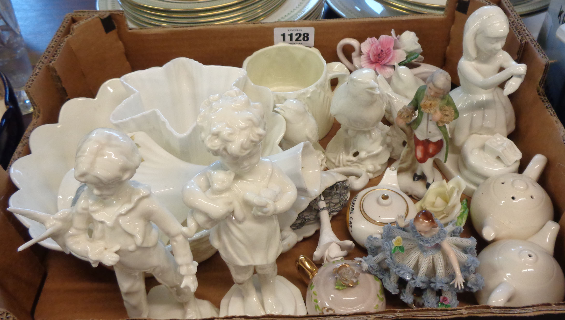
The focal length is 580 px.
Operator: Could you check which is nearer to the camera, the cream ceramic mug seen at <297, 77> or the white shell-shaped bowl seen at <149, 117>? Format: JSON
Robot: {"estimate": "white shell-shaped bowl"}
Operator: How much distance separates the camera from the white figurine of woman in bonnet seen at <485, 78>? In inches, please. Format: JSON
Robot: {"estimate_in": 22.7}
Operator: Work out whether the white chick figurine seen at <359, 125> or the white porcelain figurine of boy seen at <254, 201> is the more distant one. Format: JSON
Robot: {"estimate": "white chick figurine"}
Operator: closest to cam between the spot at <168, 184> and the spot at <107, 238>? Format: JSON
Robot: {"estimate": "spot at <107, 238>"}
